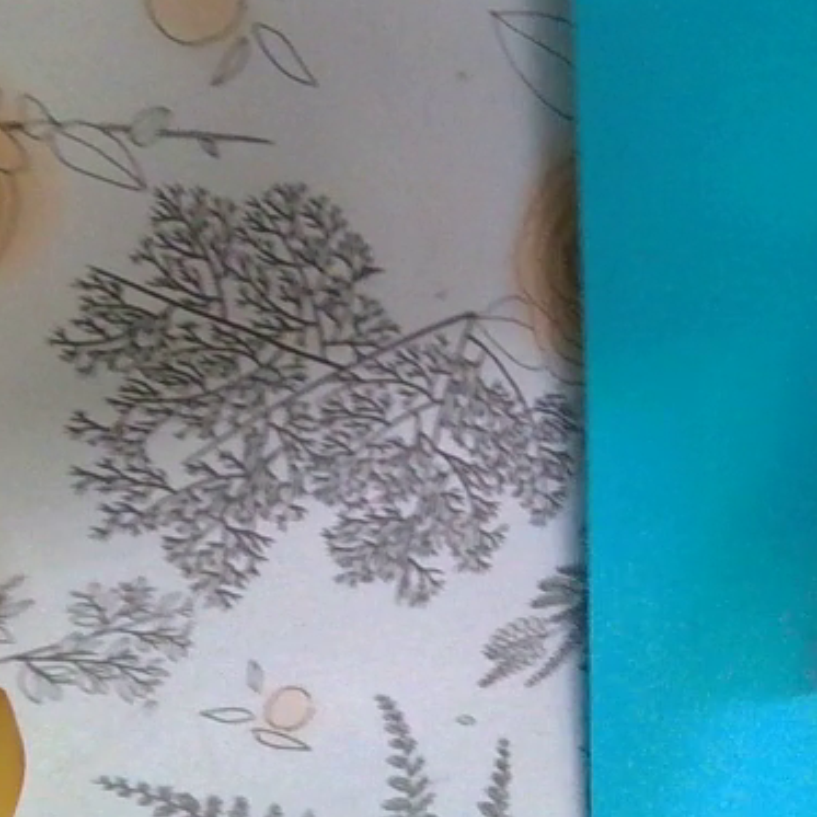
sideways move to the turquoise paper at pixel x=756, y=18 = right by 5.7 cm
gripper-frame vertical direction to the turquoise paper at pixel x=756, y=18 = up
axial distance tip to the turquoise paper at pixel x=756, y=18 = 9.8 cm
